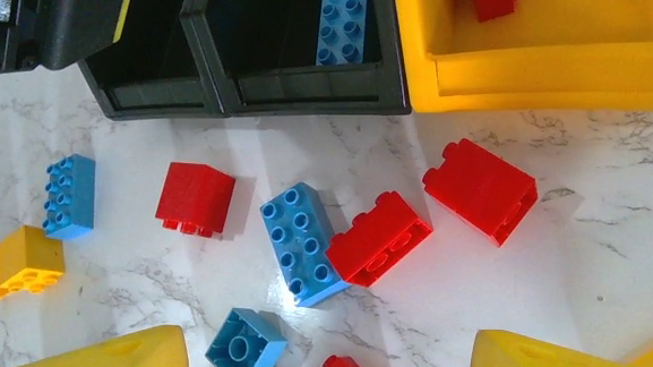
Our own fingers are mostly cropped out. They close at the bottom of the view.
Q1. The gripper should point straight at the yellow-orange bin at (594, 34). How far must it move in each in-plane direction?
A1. 135 millimeters to the right, then 45 millimeters up.

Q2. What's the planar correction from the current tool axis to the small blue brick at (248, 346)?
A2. 44 millimeters to the left, then 109 millimeters down.

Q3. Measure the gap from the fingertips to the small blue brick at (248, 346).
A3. 160 millimeters.

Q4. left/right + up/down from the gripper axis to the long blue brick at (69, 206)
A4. 205 millimeters to the left, then 92 millimeters down.

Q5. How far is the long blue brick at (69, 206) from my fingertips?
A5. 325 millimeters.

